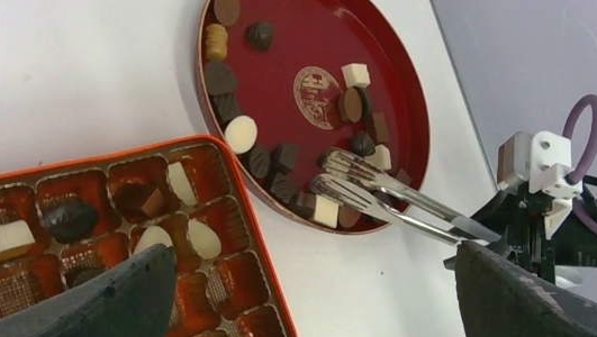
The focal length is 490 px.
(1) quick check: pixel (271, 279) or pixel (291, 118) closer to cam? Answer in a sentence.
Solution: Pixel (271, 279) is closer.
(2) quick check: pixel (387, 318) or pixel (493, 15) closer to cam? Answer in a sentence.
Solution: Pixel (387, 318) is closer.
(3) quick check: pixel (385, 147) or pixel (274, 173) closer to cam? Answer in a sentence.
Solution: Pixel (274, 173) is closer.
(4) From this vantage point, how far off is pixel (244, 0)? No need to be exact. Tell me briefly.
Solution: Around 49 cm.
